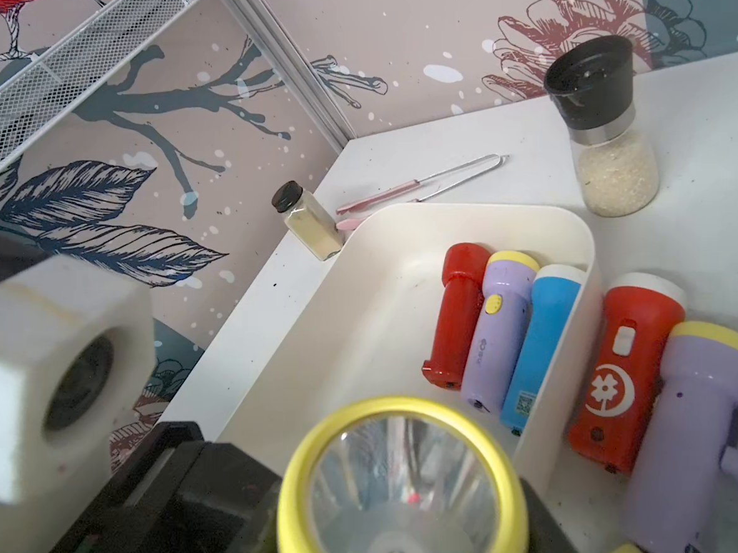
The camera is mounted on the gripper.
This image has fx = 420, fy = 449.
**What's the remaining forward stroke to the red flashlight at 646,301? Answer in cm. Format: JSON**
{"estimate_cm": 17}

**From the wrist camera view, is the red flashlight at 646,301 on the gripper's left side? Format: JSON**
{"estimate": false}

